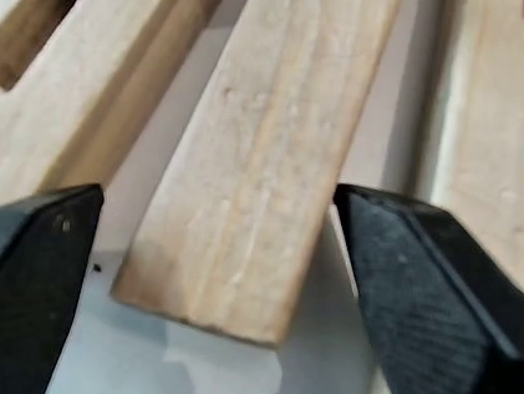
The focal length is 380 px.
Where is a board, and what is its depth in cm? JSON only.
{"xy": [222, 246], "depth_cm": 8.4}
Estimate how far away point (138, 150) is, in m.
0.116
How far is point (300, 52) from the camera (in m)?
0.099
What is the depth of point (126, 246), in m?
0.108
